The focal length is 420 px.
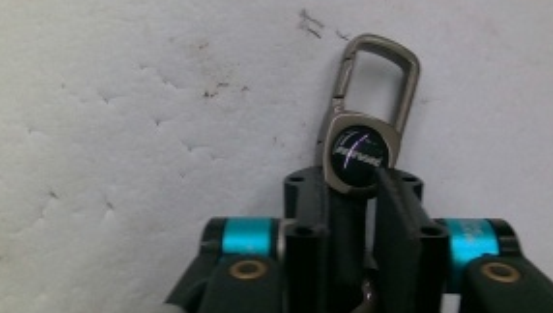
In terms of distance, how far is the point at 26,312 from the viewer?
103mm

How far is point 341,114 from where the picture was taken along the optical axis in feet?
0.31

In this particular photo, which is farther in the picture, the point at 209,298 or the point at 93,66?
the point at 93,66

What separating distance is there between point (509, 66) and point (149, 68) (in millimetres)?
102

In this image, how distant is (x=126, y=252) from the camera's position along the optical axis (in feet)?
0.35

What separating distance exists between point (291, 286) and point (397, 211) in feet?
0.08

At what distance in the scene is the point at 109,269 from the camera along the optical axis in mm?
106

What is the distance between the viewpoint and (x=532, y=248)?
4.28 inches

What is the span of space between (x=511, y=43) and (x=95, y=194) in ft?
0.41

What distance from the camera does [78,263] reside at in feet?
0.35

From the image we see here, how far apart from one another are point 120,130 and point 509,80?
0.359 ft

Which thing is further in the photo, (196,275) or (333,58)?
(333,58)

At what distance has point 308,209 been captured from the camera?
0.256ft

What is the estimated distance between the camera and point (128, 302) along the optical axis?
0.342ft

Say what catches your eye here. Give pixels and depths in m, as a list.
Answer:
- grey metal carabiner keychain (362, 136): 0.094 m

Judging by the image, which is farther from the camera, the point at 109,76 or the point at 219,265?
the point at 109,76

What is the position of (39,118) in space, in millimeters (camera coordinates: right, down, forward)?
(-61, -9, 113)

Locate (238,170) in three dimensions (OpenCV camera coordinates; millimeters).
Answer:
(-10, 4, 112)
